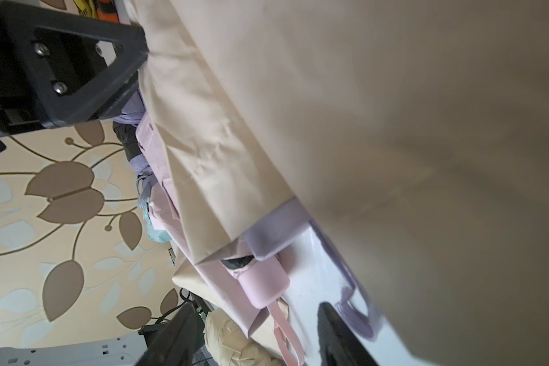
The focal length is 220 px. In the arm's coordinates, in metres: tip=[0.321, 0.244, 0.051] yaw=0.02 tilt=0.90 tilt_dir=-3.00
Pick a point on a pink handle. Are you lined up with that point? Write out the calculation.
Pink handle: at (261, 284)
Where the gripper would land if lowered vertically: (322, 260)
Error right in the image ≈ -0.024 m
Error up in the image ≈ -0.026 m
Image right, in the arm's axes = (cos(yaw), sin(yaw)) = (cos(0.02), sin(0.02)) = (1.000, 0.020)
Image up, in the arm's axes = (-sin(yaw), cos(yaw)) = (-0.020, 1.000)
Move = error right · image right + error up · image up = -0.024 · (1.000, 0.020) + (-0.026) · (-0.020, 1.000) = (-0.023, -0.026) m
Target = tip + move = (0.321, 0.244) + (-0.023, -0.026) = (0.298, 0.218) m
Length of the move = √((-0.023)² + (-0.026)²) = 0.035 m
Lined up (within 0.02 m)? 0.035 ≥ 0.02, so no
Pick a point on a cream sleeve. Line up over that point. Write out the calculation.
Cream sleeve: at (213, 135)
Where the gripper would land if lowered vertically: (322, 260)
Error right in the image ≈ -0.039 m
Error up in the image ≈ 0.063 m
Image right, in the arm's axes = (cos(yaw), sin(yaw)) = (cos(0.02), sin(0.02)) = (1.000, 0.020)
Image up, in the arm's axes = (-sin(yaw), cos(yaw)) = (-0.020, 1.000)
Move = error right · image right + error up · image up = -0.039 · (1.000, 0.020) + 0.063 · (-0.020, 1.000) = (-0.040, 0.062) m
Target = tip + move = (0.321, 0.244) + (-0.040, 0.062) = (0.281, 0.306) m
Length of the move = √((-0.040)² + 0.062²) = 0.074 m
Lined up already (within 0.02 m)? 0.074 ≥ 0.02, so no
